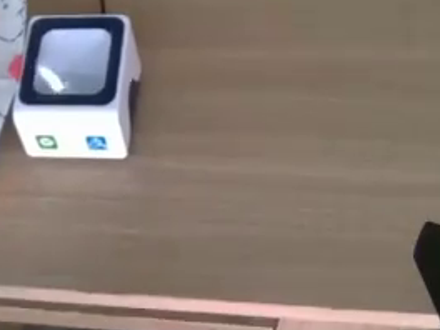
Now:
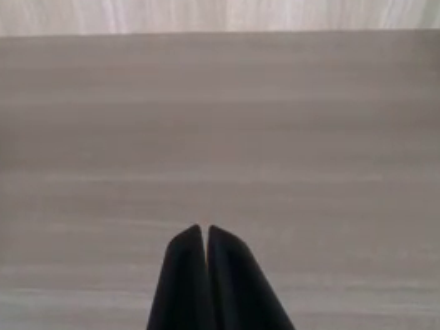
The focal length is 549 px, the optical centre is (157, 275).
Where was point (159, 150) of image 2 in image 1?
[309, 28]
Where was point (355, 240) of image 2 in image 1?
out of view
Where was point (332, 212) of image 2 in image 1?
out of view
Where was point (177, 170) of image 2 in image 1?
[329, 47]
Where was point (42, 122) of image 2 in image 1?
[188, 0]
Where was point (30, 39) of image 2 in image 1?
out of view
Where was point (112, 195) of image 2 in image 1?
[265, 71]
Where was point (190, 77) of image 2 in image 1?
out of view
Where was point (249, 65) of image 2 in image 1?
out of view
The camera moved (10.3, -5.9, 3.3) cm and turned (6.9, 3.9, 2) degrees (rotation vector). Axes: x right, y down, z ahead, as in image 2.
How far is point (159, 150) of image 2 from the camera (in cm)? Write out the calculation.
Match in image 1: (309, 28)
Lens distortion: small
Without the rotation = (309, 28) rotated by (-6.9, -3.9, -2) degrees = (257, 103)
Parallax in x = 257 - 159 = 98 px
Pixels from centre = 257 - 157 = 100 px
Depth = (focal length * move right - pixels from centre * move ahead) / parallax = (549 * 10.3 - 100 * 3.3) / 98 = (5654.7 - 330) / 98 = 5324.7 / 98 = 54.3 cm
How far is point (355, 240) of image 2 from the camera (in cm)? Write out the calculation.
Match in image 1: out of view, so can't triangulate
Depth ~ 47.1 cm
